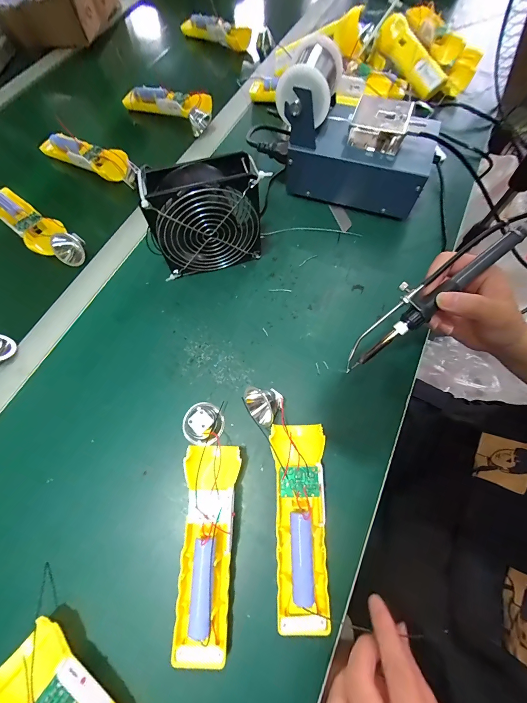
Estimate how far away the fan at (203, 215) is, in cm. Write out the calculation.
Endpoints: (137, 175), (270, 175)
Actual size ≈ 15.7 cm
Size in the image = 270 - 137 = 133 px
Focal length ≈ 290 px
Depth = focal length × actual size / size in the image = 290 × 15.7 / 133 = 34.2 cm
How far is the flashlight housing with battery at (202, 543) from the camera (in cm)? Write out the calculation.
Endpoints: (213, 444), (199, 669)
Actual size ≈ 19.9 cm
Size in the image = √((213 - 199)² + (669 - 444)²) = 225 px
Depth = focal length × actual size / size in the image = 290 × 19.9 / 225 = 25.6 cm
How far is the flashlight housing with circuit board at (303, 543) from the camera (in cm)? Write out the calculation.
Endpoints: (296, 424), (303, 637)
Actual size ≈ 19.4 cm
Size in the image = √((303 - 296)² + (637 - 424)²) = 213 px
Depth = focal length × actual size / size in the image = 290 × 19.4 / 213 = 26.4 cm
